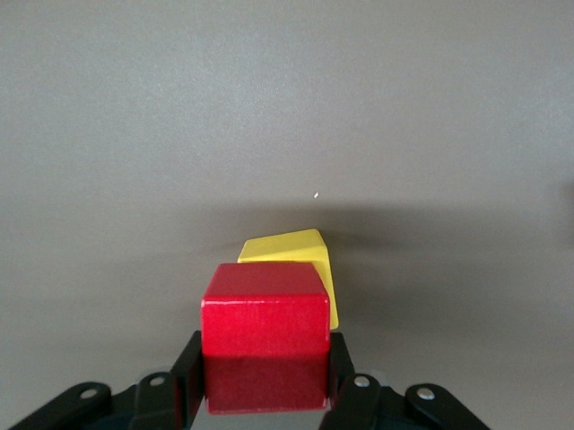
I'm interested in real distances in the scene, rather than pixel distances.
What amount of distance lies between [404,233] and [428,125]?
0.073m

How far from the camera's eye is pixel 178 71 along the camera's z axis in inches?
8.54

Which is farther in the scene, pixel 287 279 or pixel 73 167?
pixel 73 167

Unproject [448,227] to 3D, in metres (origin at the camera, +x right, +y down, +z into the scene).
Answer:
(0.110, 0.006, 0.240)

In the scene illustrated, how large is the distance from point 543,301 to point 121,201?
1.010ft

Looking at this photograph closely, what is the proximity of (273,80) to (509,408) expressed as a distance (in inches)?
11.84

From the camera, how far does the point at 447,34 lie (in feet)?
0.714

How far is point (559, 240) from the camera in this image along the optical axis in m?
0.245

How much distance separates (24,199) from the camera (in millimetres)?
227

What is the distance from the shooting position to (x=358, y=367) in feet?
0.837

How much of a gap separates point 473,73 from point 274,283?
0.620 feet

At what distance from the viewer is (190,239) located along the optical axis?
23.6 centimetres

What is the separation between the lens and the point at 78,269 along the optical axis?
0.237 meters

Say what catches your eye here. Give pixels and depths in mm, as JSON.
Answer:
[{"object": "red block", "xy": [265, 322], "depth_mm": 134}, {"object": "yellow block", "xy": [301, 254], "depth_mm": 190}]

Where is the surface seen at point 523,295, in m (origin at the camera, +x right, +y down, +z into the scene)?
(0.170, 0.056, 0.251)

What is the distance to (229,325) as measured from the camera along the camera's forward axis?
0.134 m

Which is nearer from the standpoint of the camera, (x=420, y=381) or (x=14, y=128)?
(x=14, y=128)

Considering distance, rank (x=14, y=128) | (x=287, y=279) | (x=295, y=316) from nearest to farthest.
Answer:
(x=295, y=316) → (x=287, y=279) → (x=14, y=128)
